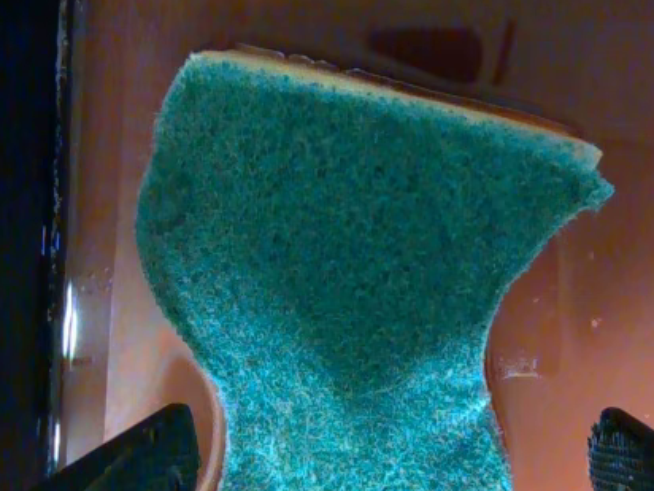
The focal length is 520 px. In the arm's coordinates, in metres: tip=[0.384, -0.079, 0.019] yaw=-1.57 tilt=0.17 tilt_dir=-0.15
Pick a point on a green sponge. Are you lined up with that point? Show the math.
Green sponge: at (361, 285)
Going straight down, the gripper lands at: (389, 417)
Gap right in the image ≈ -0.005 m
Gap up in the image ≈ 0.027 m
Image right, in the arm's axes = (cos(yaw), sin(yaw)) = (cos(-1.57), sin(-1.57)) = (0.001, -1.000)
Image up, in the arm's axes = (-sin(yaw), cos(yaw)) = (1.000, 0.001)
Move = gap right × image right + gap up × image up = -0.005 × (0.001, -1.000) + 0.027 × (1.000, 0.001) = (0.027, 0.005) m
New position = tip + move = (0.384, -0.079) + (0.027, 0.005) = (0.411, -0.074) m
Length of the move = √(0.027² + 0.005²) = 0.027 m
Lined up (within 0.02 m)? 0.027 ≥ 0.02, so no
